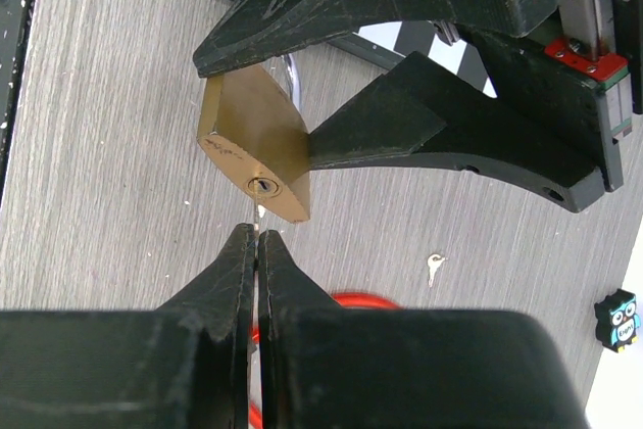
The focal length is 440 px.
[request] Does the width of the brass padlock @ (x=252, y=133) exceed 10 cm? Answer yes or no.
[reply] No
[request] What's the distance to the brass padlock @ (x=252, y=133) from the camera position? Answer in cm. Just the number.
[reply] 16.6
